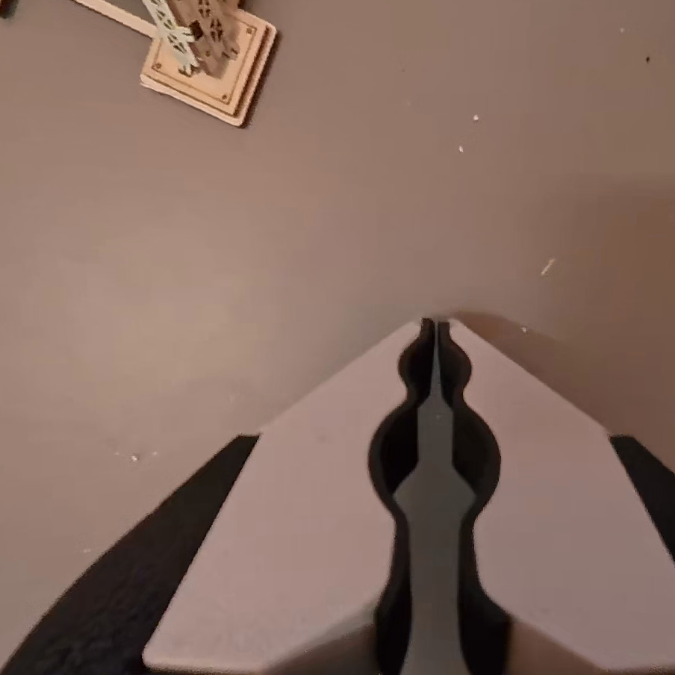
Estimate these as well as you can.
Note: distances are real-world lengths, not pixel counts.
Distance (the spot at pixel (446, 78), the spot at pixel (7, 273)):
0.12 m
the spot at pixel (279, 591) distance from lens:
0.07 m
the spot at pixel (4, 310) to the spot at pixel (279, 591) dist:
0.13 m
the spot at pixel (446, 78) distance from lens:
0.16 m
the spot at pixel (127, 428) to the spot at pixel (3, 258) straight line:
0.05 m
